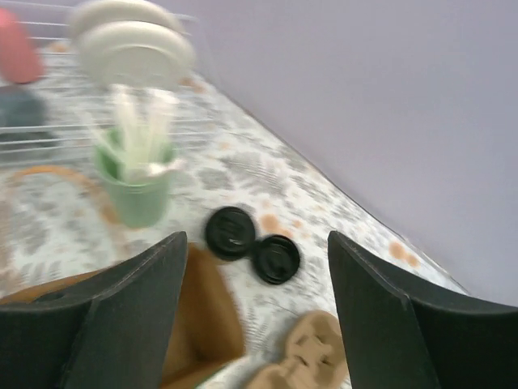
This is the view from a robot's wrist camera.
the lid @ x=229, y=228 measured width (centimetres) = 8
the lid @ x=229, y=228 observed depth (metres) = 0.49
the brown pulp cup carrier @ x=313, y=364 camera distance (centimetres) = 51
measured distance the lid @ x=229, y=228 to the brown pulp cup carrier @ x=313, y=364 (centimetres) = 26
